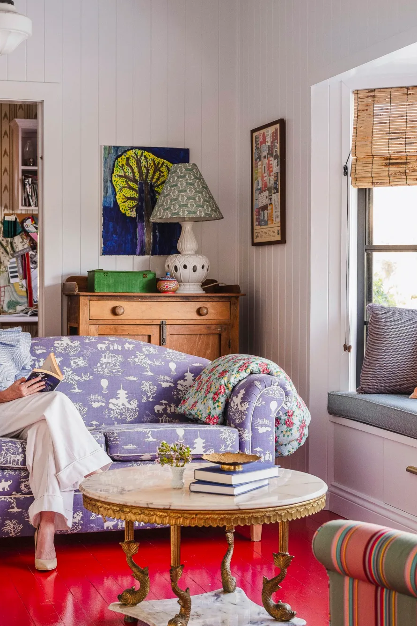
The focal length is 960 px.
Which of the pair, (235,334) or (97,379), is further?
(235,334)

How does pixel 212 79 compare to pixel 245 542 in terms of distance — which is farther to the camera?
pixel 212 79

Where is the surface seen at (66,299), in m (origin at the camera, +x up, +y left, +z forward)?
(0.08, 0.83, 5.68)

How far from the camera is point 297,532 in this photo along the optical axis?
4.47 m

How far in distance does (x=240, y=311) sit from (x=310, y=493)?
3.06 m

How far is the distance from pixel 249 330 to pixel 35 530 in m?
2.25

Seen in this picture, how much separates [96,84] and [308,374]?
2179mm

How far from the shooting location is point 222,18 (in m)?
6.00

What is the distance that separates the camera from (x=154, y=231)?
19.2 ft

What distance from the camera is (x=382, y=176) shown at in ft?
16.1

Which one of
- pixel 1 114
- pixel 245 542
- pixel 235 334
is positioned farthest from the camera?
pixel 1 114

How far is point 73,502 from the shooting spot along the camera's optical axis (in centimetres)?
406

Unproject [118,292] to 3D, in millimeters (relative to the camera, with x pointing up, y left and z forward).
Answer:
(111, 501, 5369)

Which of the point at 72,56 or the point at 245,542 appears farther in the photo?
the point at 72,56

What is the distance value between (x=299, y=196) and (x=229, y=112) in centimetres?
112

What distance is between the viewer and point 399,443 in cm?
427

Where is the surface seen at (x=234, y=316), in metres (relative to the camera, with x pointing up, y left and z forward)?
(-0.02, -0.15, 5.59)

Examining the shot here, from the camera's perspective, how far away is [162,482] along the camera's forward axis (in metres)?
3.16

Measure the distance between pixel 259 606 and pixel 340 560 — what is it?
1.10 metres

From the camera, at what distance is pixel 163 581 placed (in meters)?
3.63

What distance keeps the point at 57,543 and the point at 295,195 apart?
2.24 meters

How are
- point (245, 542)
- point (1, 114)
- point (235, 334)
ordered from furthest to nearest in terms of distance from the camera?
point (1, 114), point (235, 334), point (245, 542)

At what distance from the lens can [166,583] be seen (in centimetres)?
359
